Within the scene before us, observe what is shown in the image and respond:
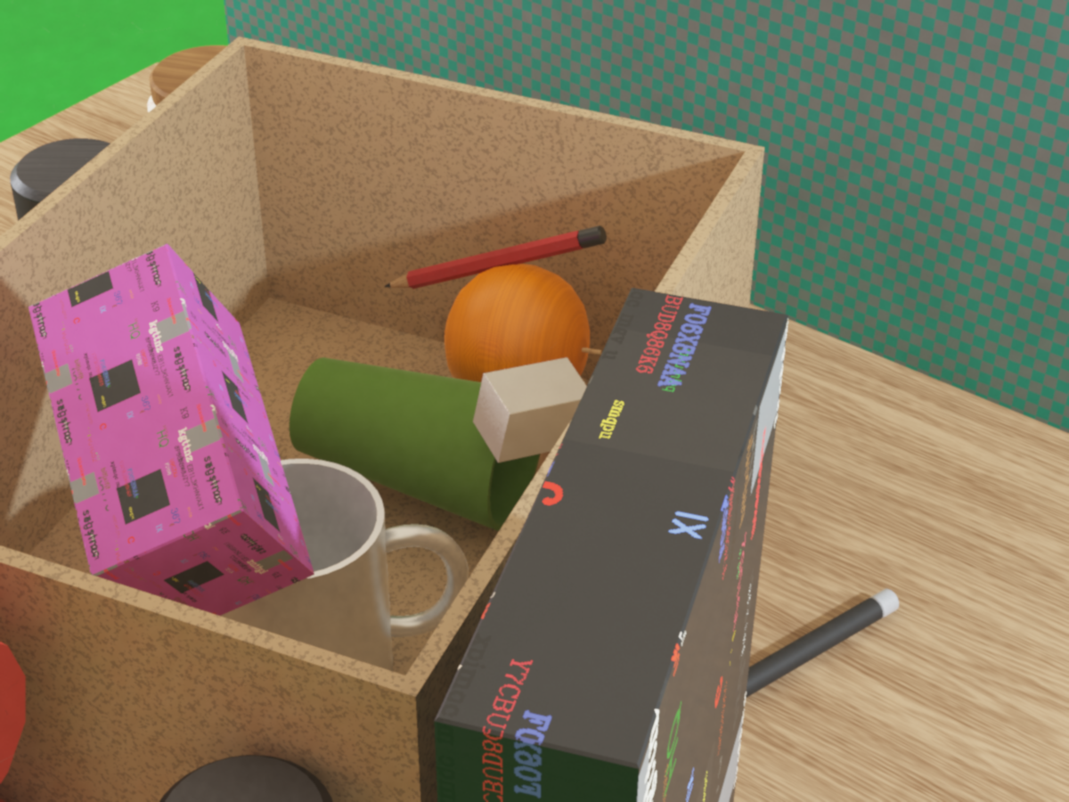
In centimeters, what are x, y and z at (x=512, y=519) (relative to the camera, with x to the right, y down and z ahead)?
(-0.8, 4.5, 69.2)

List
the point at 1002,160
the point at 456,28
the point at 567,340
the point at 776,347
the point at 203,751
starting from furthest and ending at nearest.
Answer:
the point at 456,28
the point at 1002,160
the point at 567,340
the point at 203,751
the point at 776,347

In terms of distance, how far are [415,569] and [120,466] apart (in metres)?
0.227

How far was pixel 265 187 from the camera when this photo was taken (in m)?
1.047

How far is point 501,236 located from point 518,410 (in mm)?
190

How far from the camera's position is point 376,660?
82.8cm

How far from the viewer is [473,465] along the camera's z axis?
2.877ft

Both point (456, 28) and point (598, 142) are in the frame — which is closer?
point (598, 142)

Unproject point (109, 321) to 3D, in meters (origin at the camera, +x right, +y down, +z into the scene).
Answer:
(-0.174, -0.033, 0.749)

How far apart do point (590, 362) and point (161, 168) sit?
0.846 ft

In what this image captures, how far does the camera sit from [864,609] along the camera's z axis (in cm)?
87.9

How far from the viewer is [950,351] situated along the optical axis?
44.58 inches

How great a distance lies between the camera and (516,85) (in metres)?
1.245

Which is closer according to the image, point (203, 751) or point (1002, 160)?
point (203, 751)

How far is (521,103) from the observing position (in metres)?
0.945

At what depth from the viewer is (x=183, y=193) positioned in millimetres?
973

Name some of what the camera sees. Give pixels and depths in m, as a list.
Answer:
- box [167,438]: 0.718 m
- pencil [501,257]: 0.947 m

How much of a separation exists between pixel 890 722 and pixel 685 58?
478mm
